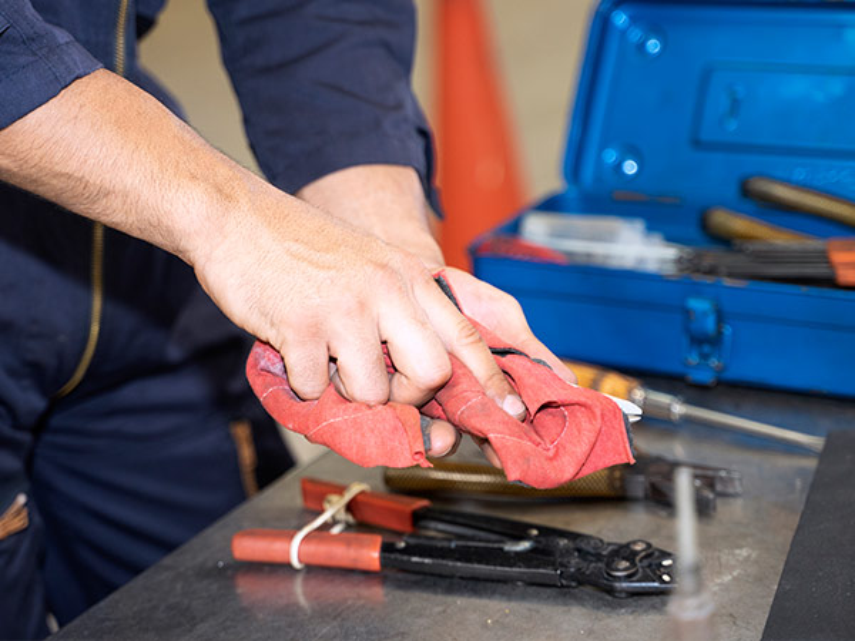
camera to the rubber grip seen at (x=498, y=483) distance pls
(1) 182 cm
(2) 22 cm
(3) 90 cm
(4) 44 cm
3
I want to know how far the hand tool seen at (x=463, y=547) is from the camera.
(1) 335 cm
(2) 675 cm
(3) 83 cm
(4) 166 cm
3
Checking: how far is the screwdriver seen at (x=679, y=406) from my camera right now?
(1) 52 cm
(2) 98 cm
2
Depth of the red cleaning cloth seen at (x=463, y=405) from the viewer?
(1) 76 cm
(2) 45 cm
(3) 26 cm
(4) 130 cm
1
Report the depth value at pixel (x=110, y=86).
(1) 76 cm
(2) 47 cm
1
Give the depth of pixel (x=639, y=54) relative to the camera.
(1) 124 cm
(2) 36 cm
(3) 67 cm
(4) 229 cm
1
Need depth of pixel (x=173, y=442) from the camera.
(1) 68 cm
(2) 114 cm
2
Checking: how far is pixel (x=128, y=393) from my camera right now?
(1) 225 cm
(2) 109 cm
2
